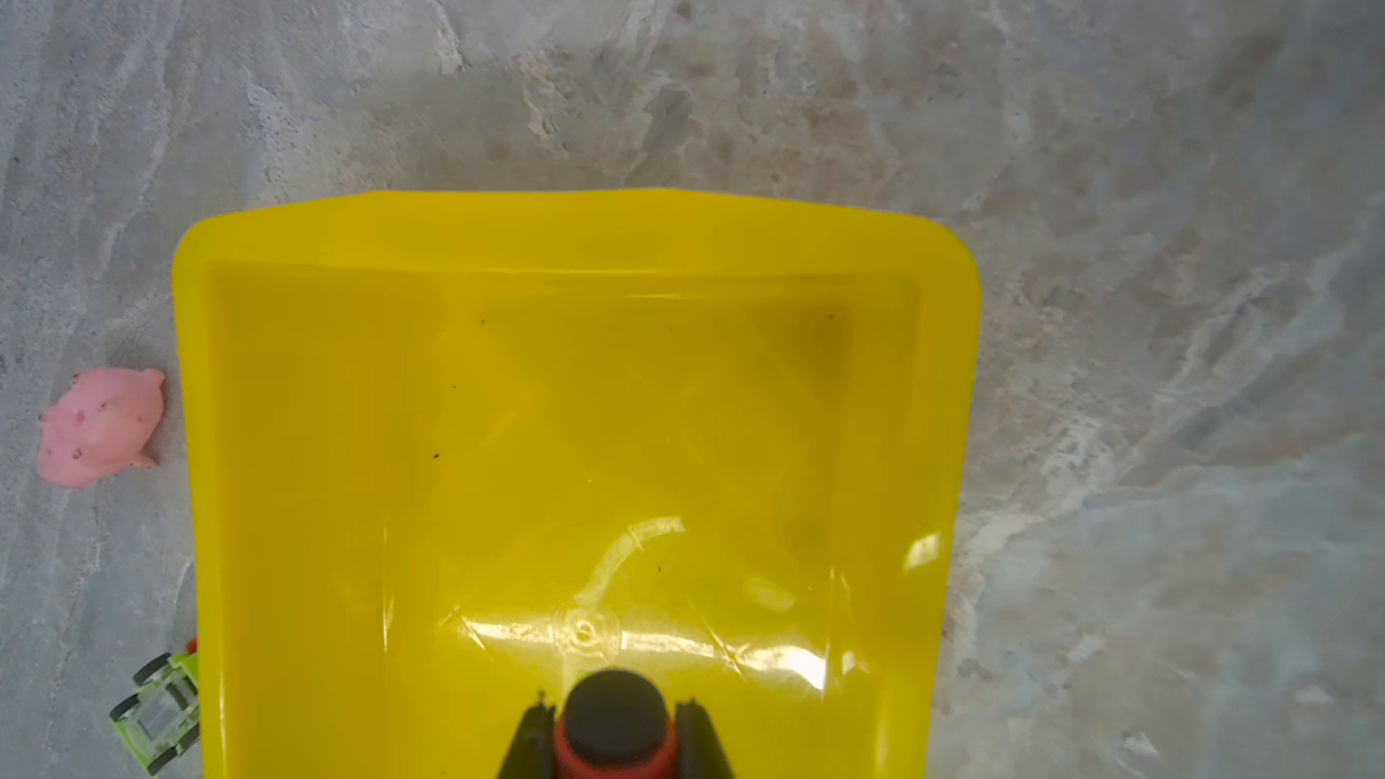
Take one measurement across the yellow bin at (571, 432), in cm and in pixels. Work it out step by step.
Actual size: about 17.9 cm
Edges: (198, 561), (947, 561)
Size in the image = 947 - 198 = 749 px
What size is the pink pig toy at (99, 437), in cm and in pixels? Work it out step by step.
Actual size: about 4.0 cm
Edges: (99, 478), (101, 368)
Size in the image = sqrt((101 - 99)^2 + (478 - 368)^2) = 110 px
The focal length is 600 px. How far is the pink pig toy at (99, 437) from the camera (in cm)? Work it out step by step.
Distance = focal length * actual size / size in the image = 600 * 4.0 / 110 = 21.8 cm
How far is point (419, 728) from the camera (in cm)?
22.8
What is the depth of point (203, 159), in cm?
23.1
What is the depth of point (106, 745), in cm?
28.0
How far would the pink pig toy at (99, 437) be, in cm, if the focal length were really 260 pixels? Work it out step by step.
Distance = focal length * actual size / size in the image = 260 * 4.0 / 110 = 9.5 cm
